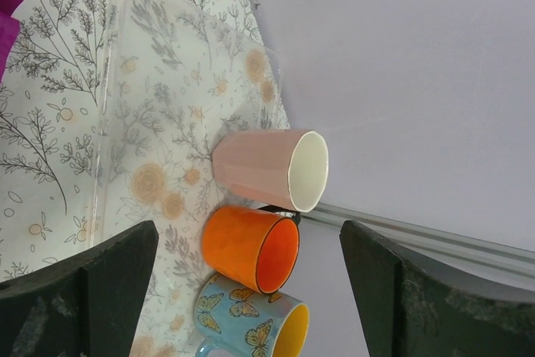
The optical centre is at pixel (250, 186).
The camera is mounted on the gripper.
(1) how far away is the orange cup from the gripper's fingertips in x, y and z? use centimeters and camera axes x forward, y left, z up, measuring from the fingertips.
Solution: [19.6, -0.1, -3.4]
